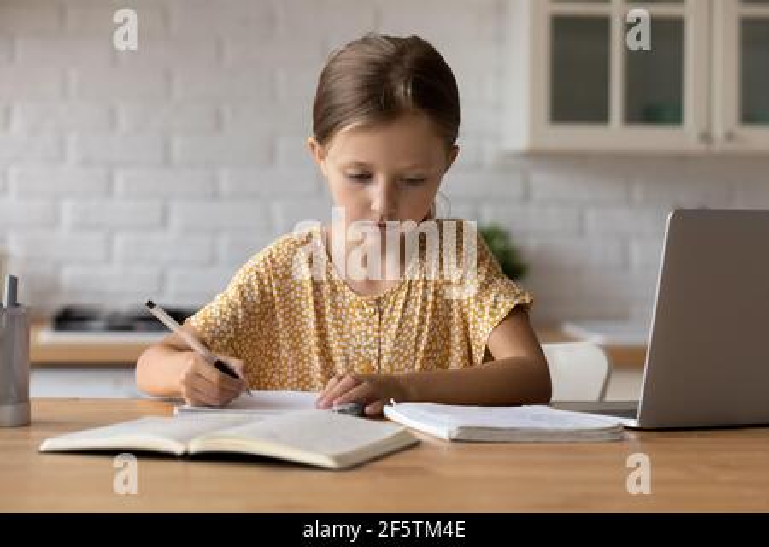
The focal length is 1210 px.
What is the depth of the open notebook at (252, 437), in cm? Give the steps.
Edges: (45, 439), (419, 439)
True span ≈ 36.7 cm
Span in pixels = 419 - 45 = 374 px
Depth = focal length × true span / span in pixels = 1210 × 36.7 / 374 = 118.7 cm
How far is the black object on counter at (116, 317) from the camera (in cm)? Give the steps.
Edges: (51, 317), (189, 317)
True span ≈ 34.0 cm
Span in pixels = 189 - 51 = 138 px
Depth = focal length × true span / span in pixels = 1210 × 34.0 / 138 = 298.1 cm
